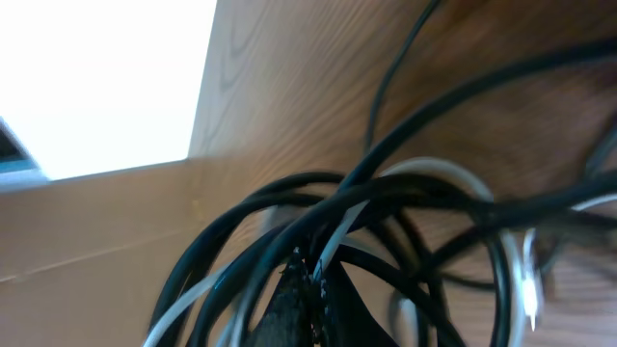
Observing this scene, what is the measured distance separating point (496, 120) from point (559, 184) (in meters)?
0.042

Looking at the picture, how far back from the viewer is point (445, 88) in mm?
184

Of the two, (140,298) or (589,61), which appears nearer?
(589,61)

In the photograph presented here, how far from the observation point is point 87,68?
0.544 m

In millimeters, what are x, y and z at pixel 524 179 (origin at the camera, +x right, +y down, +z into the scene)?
(110, 4, 156)

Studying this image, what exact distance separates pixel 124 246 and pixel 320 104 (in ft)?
2.556

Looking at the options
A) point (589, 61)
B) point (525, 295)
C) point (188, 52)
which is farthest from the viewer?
point (188, 52)

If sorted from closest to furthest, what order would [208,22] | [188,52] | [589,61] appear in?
[589,61], [208,22], [188,52]

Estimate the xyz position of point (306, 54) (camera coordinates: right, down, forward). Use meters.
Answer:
(0.000, -0.114, 0.304)

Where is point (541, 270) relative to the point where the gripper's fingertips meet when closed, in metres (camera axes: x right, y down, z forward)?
(0.120, 0.015, 0.062)

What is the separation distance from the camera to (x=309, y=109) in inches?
12.47

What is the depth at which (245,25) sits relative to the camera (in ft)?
1.366

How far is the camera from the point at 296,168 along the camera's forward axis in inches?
14.32

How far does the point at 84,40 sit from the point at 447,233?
58.7 cm

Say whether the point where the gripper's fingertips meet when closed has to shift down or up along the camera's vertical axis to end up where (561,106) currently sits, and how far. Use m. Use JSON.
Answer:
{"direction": "up", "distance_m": 0.064}

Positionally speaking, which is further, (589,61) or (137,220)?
(137,220)

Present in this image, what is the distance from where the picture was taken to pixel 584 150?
133 mm

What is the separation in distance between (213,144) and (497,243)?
0.586m

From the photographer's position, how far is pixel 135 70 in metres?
0.583

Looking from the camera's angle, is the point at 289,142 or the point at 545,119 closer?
the point at 545,119

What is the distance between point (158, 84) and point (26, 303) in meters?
0.587

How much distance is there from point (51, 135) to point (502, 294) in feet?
2.784

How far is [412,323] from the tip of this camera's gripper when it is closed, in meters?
0.189

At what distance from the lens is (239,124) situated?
19.70 inches

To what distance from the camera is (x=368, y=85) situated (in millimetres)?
238

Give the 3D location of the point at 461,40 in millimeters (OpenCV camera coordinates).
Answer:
(86, -73, 171)

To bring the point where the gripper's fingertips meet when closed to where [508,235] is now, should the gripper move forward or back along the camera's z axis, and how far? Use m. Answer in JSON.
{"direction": "forward", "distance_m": 0.070}
